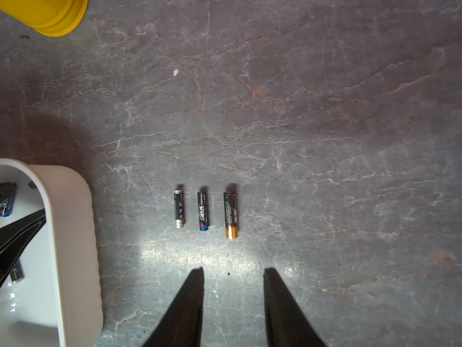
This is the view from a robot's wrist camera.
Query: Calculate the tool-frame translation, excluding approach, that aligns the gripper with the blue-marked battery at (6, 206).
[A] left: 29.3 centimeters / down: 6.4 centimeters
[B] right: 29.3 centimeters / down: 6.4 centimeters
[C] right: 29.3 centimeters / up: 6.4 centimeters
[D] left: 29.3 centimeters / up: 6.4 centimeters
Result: [A]
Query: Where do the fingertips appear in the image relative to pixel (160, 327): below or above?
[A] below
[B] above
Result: [B]
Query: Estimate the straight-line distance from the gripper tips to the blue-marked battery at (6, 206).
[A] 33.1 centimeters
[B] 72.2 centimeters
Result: [A]
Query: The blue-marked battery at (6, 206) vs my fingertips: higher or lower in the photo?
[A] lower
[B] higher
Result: [B]
